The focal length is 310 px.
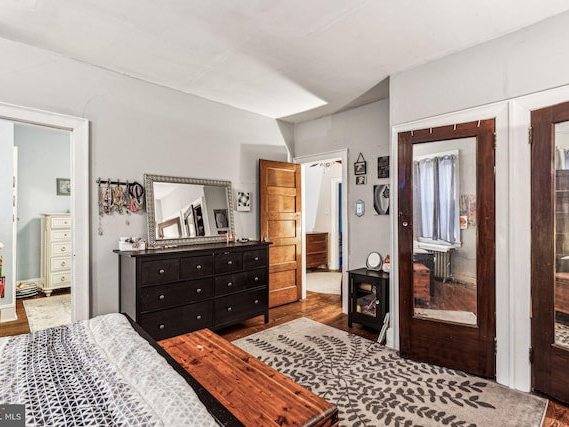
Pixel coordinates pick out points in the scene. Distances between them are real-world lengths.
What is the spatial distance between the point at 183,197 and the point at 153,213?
40 centimetres

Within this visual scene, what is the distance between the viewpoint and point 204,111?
375 cm

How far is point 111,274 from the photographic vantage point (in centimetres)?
301

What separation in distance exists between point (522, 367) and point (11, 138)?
584 cm

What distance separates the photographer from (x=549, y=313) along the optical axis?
7.29 feet

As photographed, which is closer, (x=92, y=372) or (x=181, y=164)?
(x=92, y=372)

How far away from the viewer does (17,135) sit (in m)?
4.84

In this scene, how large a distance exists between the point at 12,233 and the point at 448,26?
524cm

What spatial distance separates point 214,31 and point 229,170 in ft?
6.10

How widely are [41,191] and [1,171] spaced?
132 centimetres

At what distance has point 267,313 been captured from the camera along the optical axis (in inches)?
146

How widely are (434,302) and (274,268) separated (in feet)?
7.08

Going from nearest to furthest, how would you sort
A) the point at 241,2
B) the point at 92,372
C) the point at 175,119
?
the point at 92,372, the point at 241,2, the point at 175,119

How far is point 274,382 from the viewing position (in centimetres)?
140

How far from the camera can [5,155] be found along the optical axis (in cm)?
382

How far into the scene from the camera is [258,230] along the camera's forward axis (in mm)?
4312

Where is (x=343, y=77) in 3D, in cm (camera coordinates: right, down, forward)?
(60, -139, 318)

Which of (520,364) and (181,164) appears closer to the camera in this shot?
(520,364)

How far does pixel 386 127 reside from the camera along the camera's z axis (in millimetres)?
3757

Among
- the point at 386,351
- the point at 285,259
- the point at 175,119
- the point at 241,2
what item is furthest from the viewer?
the point at 285,259

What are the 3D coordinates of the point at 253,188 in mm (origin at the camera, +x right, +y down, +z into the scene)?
(-434, -348, 4290)

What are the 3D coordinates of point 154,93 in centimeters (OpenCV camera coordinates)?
(-141, -130, 332)
